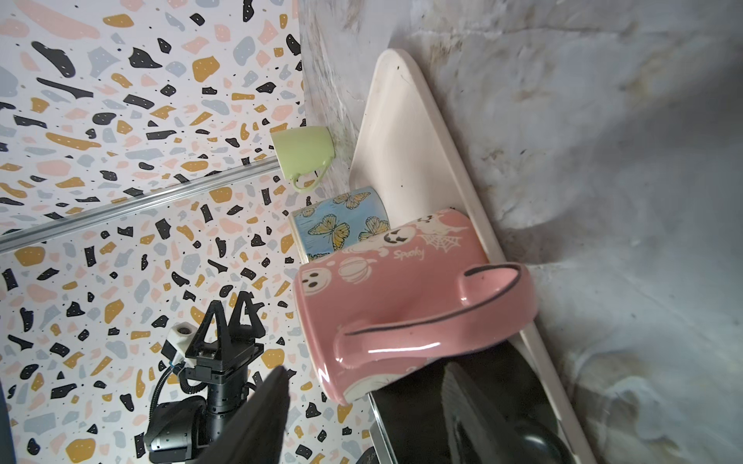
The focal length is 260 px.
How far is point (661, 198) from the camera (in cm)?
8.3
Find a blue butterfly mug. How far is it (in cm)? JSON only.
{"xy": [336, 223], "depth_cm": 30.9}
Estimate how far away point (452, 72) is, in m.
0.15
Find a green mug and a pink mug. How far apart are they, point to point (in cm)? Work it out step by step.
Green mug: at (303, 145), depth ≈ 46.3 cm
Pink mug: at (403, 300), depth ≈ 13.8 cm
Gap in the image plane ≈ 21.9 cm
Depth gap = 46.3 − 13.8 = 32.5 cm
Straight-line distance = √(gap in the image plane² + depth gap²) = √(21.9² + 32.5²) = 39.2 cm
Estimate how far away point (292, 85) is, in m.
0.62
